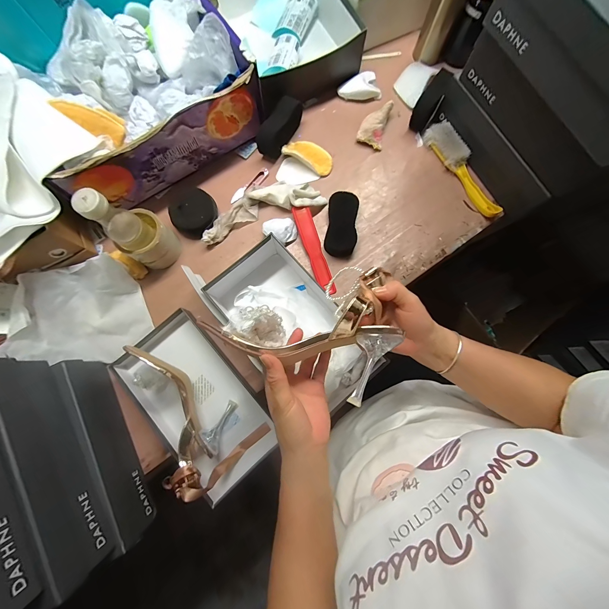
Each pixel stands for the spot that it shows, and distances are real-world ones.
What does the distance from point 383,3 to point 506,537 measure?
3.004ft

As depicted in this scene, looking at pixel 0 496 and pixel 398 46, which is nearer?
pixel 0 496

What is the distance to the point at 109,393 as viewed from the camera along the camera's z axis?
494 millimetres

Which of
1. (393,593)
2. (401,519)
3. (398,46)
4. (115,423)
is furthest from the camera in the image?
(398,46)

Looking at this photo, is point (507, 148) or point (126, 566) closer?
point (507, 148)

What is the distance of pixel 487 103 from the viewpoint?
0.489 meters

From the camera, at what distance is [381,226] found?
56.8 centimetres

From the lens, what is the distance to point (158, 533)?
108.1 cm

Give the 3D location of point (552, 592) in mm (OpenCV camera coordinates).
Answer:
(146, 169, 160)

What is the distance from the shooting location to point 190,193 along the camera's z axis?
0.543 meters

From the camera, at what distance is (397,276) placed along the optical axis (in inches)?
21.49

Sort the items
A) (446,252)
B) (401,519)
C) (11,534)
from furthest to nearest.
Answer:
1. (446,252)
2. (11,534)
3. (401,519)

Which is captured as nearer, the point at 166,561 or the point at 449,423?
the point at 449,423

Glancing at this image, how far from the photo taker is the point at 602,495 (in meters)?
0.181

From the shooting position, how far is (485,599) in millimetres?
175

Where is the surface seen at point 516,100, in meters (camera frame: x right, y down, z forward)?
(0.341, -0.329, 0.439)

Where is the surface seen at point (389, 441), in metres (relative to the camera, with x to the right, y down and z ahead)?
(0.112, 0.179, 0.357)

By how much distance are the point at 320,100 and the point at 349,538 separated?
2.549 feet

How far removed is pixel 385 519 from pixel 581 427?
21.8cm

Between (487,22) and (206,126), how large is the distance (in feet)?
1.577

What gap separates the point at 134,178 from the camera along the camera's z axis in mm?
512

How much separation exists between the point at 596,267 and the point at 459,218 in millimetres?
584

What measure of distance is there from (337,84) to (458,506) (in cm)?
76.4
